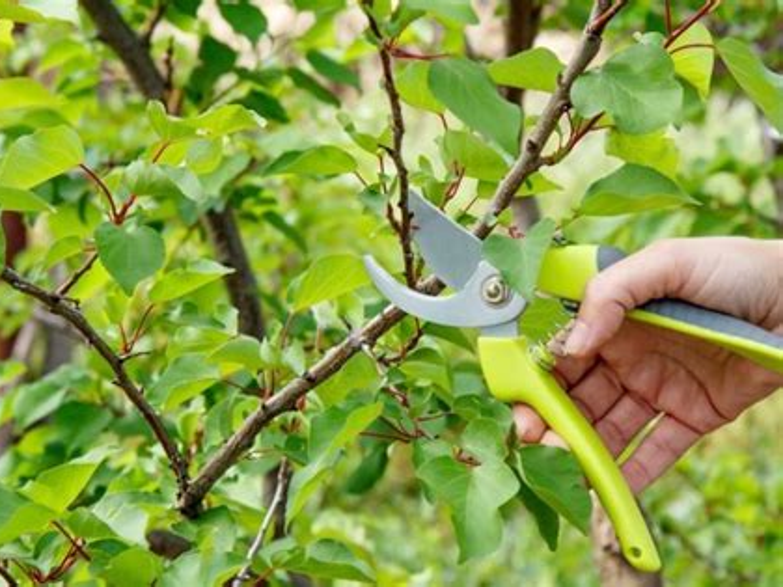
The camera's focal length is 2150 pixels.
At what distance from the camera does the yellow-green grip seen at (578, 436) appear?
Estimated at 37.5 inches.
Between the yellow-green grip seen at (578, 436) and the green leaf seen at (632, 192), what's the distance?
The distance is about 4.6 inches.
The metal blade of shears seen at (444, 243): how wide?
0.9 inches wide.
